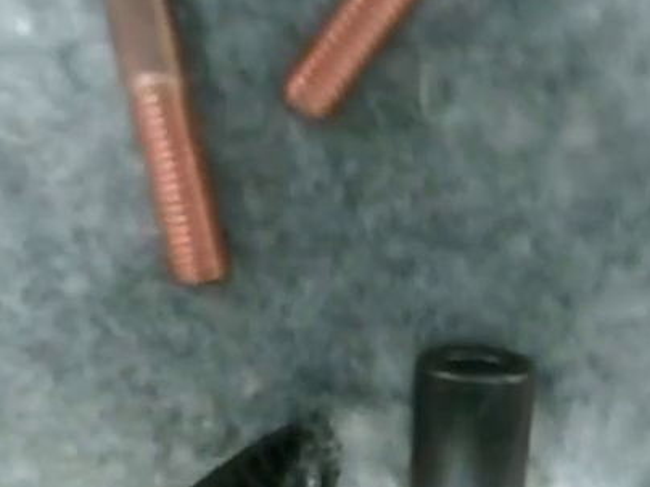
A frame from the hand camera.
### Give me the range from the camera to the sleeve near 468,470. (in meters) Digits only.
0.104

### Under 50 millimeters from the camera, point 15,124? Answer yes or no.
No.

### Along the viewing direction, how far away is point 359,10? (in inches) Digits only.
4.0

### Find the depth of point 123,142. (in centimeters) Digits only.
10.9

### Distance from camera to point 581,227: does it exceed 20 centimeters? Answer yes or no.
No.

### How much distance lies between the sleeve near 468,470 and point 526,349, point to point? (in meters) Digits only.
0.021

